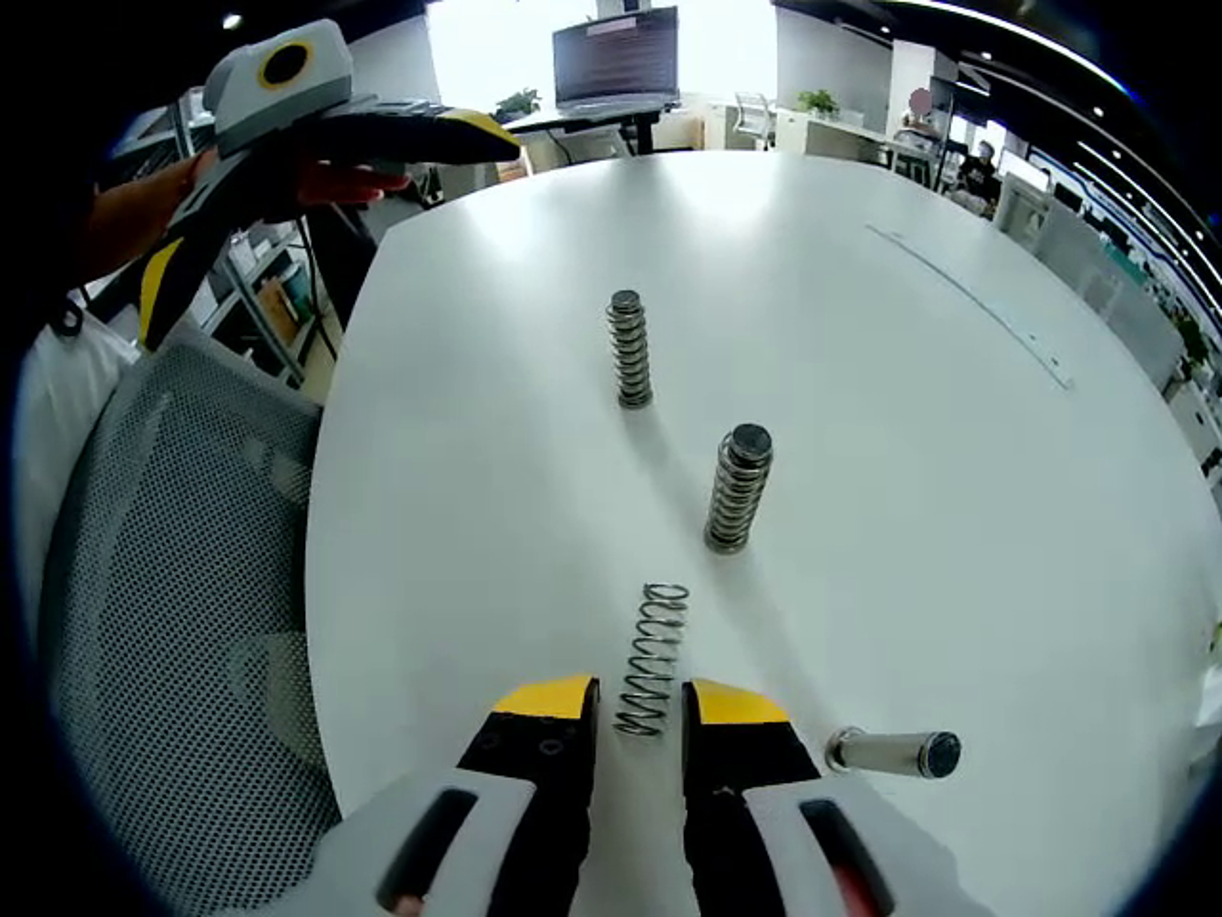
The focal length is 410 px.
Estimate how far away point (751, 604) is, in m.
0.136
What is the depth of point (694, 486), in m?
0.164
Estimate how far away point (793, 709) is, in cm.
11.4
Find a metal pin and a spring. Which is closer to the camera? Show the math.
Metal pin: at (745, 453), depth ≈ 10.4 cm
Spring: at (659, 616), depth ≈ 13.6 cm
Comparison: 10.4 < 13.6
Closer to the camera: metal pin
